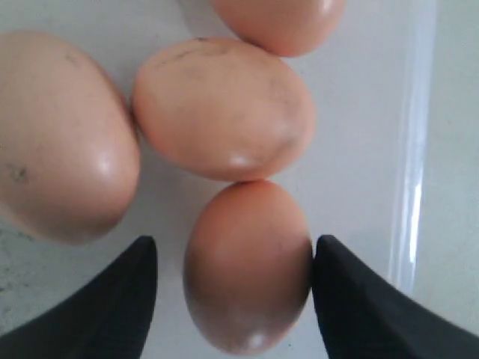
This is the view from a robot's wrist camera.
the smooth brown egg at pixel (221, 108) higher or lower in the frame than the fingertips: higher
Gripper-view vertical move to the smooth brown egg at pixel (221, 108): up
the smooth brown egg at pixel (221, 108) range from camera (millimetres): 93
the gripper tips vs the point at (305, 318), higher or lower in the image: higher
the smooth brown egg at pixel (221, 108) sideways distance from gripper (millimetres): left 4
